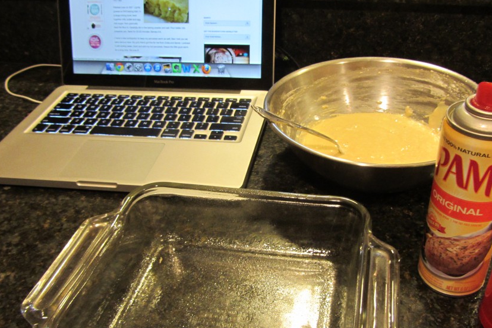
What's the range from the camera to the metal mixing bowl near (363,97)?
I'd estimate 87.5 centimetres.
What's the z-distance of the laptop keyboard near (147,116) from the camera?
Maybe 86.9 centimetres.
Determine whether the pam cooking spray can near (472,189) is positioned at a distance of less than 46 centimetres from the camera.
No.
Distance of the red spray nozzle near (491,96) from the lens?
Close to 55.4 centimetres.
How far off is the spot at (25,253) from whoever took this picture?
Depth: 69.9 centimetres.
